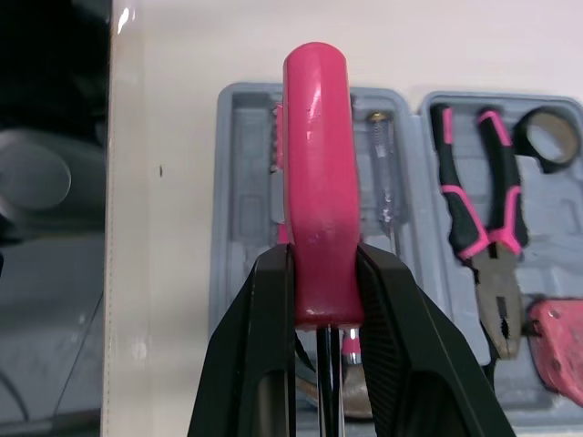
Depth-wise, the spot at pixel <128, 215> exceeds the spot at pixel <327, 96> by 4.4 inches.
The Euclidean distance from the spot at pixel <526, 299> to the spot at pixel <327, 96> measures 7.1 inches.
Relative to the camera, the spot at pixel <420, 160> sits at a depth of 8.4 inches.
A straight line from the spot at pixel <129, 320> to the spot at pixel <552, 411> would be 9.0 inches long.
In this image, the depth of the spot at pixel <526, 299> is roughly 8.0 inches.
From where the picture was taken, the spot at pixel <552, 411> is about 7.3 inches away.
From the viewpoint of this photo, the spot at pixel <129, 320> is 7.7 inches away.
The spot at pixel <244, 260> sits 7.8 inches from the camera.
